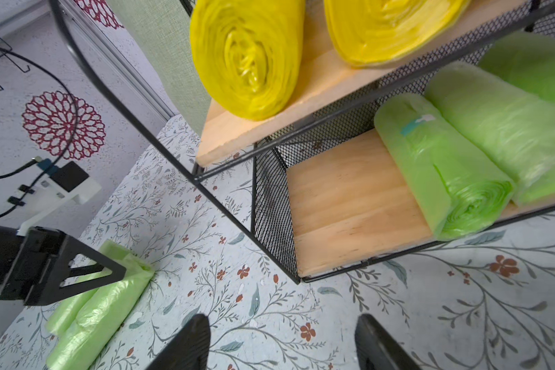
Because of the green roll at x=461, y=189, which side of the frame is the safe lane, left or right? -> Left.
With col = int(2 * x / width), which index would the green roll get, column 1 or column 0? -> Column 1.
